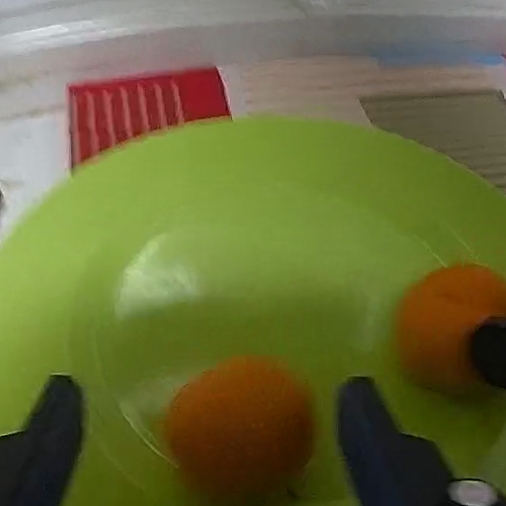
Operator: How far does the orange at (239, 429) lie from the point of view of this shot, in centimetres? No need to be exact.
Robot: The orange at (239, 429) sits about 13 cm away.
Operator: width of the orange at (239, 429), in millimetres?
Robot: Roughly 40 mm.
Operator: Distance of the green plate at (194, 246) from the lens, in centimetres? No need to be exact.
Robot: The green plate at (194, 246) sits about 22 cm away.
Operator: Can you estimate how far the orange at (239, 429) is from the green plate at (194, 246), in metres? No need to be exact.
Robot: Around 0.10 m.
